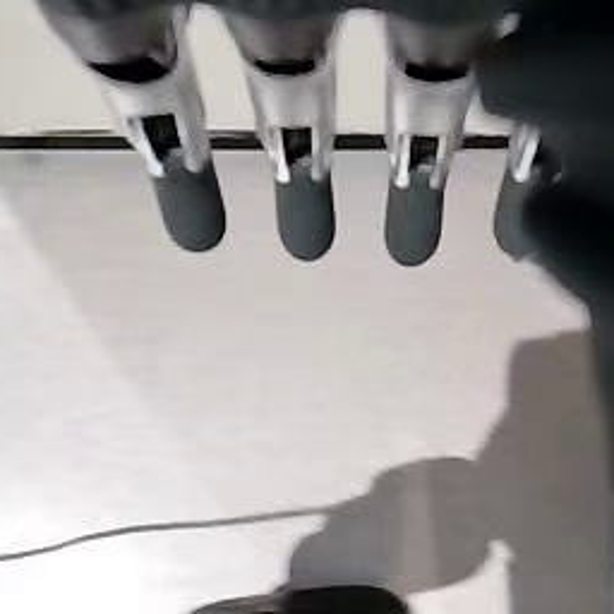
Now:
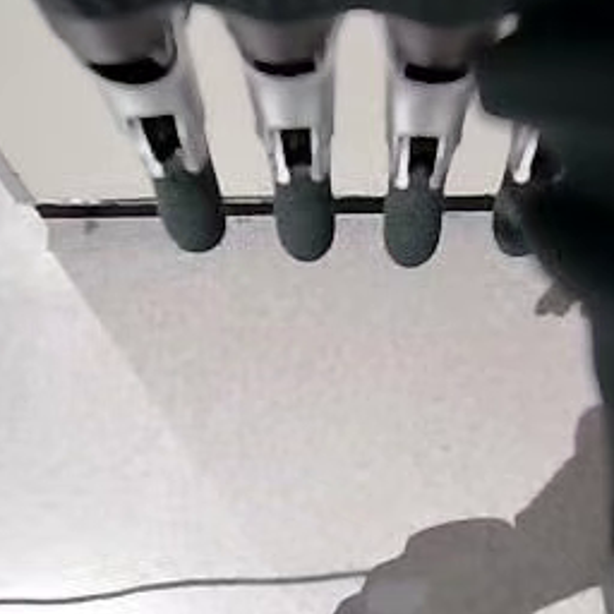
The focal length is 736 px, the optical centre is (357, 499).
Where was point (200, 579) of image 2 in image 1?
[153, 522]
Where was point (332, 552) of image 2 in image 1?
[282, 493]
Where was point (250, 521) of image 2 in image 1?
[202, 464]
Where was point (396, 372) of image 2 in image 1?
[347, 315]
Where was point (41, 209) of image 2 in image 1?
out of view
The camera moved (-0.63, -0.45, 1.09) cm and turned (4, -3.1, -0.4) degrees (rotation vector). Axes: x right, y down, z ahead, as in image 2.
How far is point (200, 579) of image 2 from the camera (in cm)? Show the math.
In image 1: (153, 522)
Lens distortion: small
Corrected for the turn = (153, 522) rotated by (-4, 3.1, 0.4) degrees = (194, 572)
Parallax in y = 572 - 579 = -7 px, too small to triangulate
Depth by eye ≈ 60.1 cm
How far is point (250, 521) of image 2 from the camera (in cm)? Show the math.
In image 1: (202, 464)
Lens distortion: small
Corrected for the turn = (202, 464) rotated by (-4, 3.1, 0.4) degrees = (243, 515)
Parallax in x = 243 - 250 = -7 px, too small to triangulate
Depth by eye ≈ 61.0 cm
